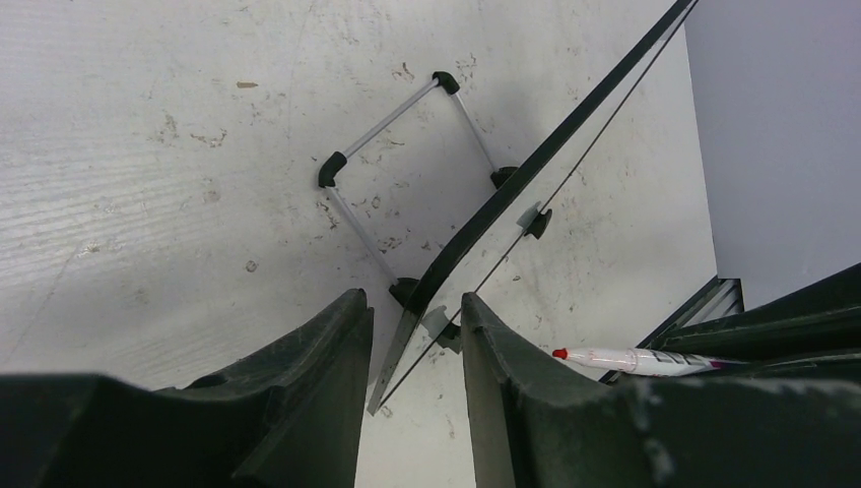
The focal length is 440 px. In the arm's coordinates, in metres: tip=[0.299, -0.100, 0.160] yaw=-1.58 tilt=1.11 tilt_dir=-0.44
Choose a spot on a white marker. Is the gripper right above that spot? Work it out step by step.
White marker: at (638, 361)
Going straight down, the gripper lands at: (261, 289)
Offset right in the picture: about 0.078 m
Offset up in the picture: about -0.024 m
Picture right, in the arm's axes = (cos(yaw), sin(yaw)) = (cos(-1.58), sin(-1.58)) = (-0.009, -1.000)
Picture up, in the arm's axes = (-sin(yaw), cos(yaw)) = (1.000, -0.009)
Move = offset right * picture right + offset up * picture up = 0.078 * (-0.009, -1.000) + (-0.024) * (1.000, -0.009) = (-0.025, -0.078) m
Target = tip + move = (0.299, -0.100) + (-0.025, -0.078) = (0.274, -0.178) m
Length of the move = sqrt((-0.025)^2 + (-0.078)^2) = 0.082 m
Lined up (within 0.02 m)? 0.082 >= 0.02, so no
